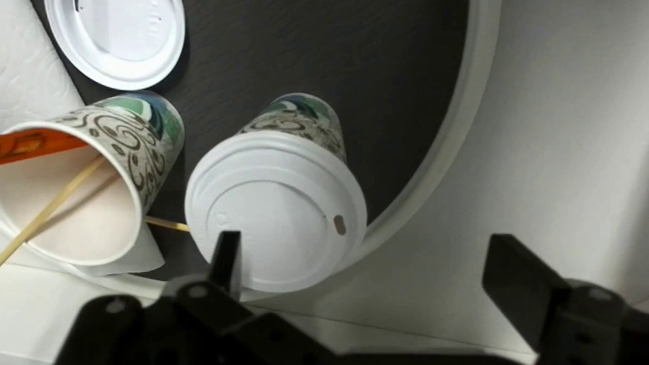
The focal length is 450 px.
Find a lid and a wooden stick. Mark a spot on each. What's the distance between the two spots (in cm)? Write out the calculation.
Lid: pixel (115, 14), depth ~ 29.8 cm
Wooden stick: pixel (27, 232), depth ~ 25.9 cm
Difference in the image plane ~ 14.5 cm
Depth difference = 29.8 - 25.9 = 3.9 cm
Total distance = sqrt(difference in the image plane**2 + depth difference**2) = sqrt(14.5**2 + 3.9**2) = 15.0 cm
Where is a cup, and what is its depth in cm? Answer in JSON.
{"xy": [96, 237], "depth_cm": 28.2}
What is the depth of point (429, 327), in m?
0.414
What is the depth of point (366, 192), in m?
0.340
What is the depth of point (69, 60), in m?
0.306
